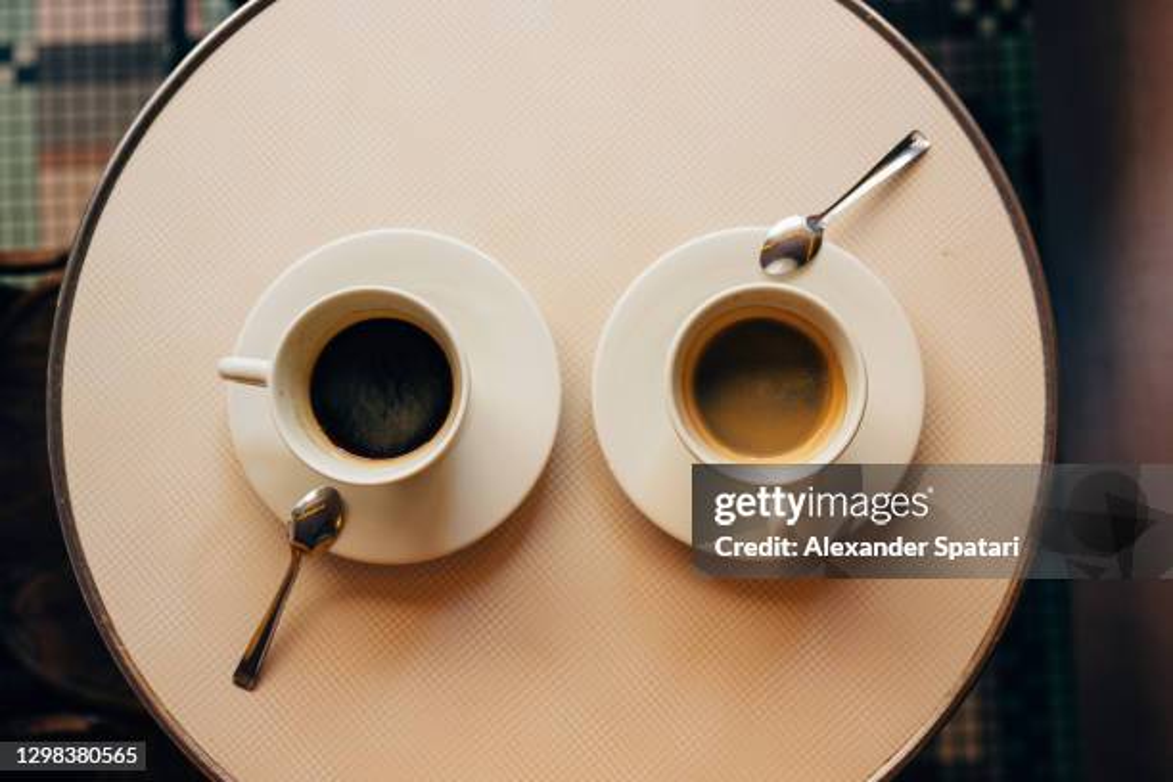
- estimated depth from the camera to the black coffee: 63.3 centimeters
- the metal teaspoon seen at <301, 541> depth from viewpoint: 62.9 centimeters
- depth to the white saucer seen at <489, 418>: 63.9 centimeters
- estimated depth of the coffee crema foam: 64.2 centimeters
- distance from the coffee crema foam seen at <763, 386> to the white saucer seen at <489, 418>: 12.2 centimeters
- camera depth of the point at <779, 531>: 64.3 centimeters
